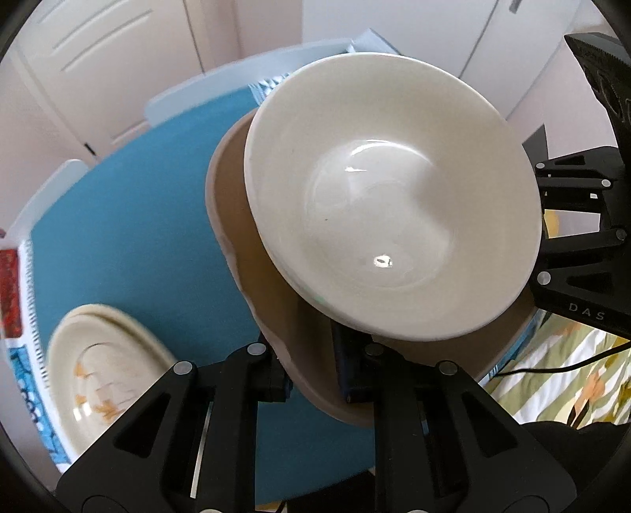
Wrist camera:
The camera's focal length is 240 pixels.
distance from camera to the point at (126, 208)? -> ~0.175 metres.
closer to camera: the point at (446, 224) or the teal tablecloth near (130, 245)? -> The point at (446, 224).
Please determine how far apart the point at (126, 208) and the stacked cream ceramic bowls near (390, 205) are. -> ~0.224 metres.
Who's closer to the camera, the point at (189, 155) or the stacked cream ceramic bowls near (390, 205)? -> The stacked cream ceramic bowls near (390, 205).
Is the point at (167, 396) less than 0.03 metres away from where the picture was taken? True or false? -> False.
